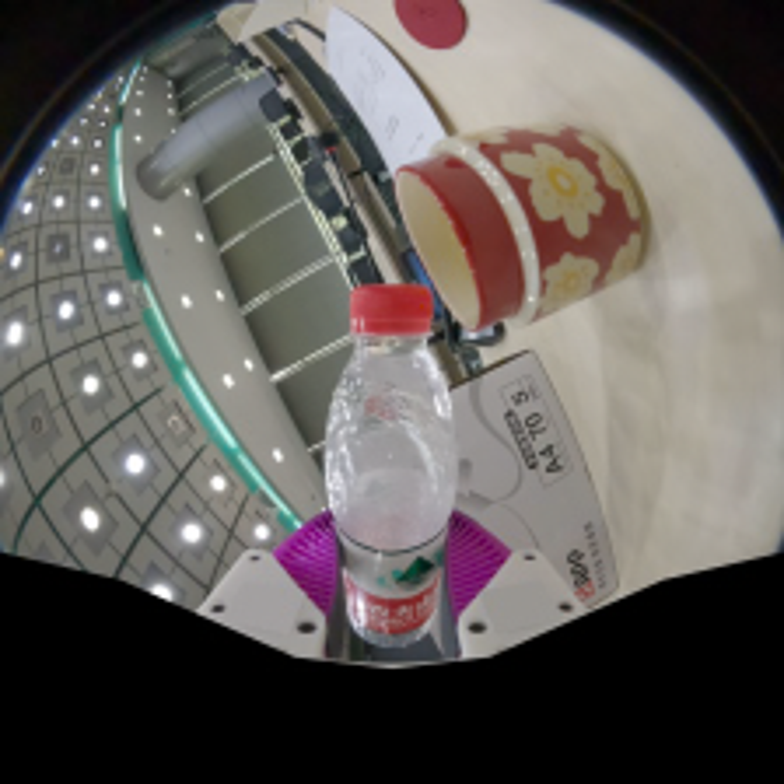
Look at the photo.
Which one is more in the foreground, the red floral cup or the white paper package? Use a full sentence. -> Checking the red floral cup against the white paper package, the one with less depth is the red floral cup.
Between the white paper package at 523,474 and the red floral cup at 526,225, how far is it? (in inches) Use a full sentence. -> A straight line from the red floral cup at 526,225 to the white paper package at 523,474 would be 9.4 inches long.
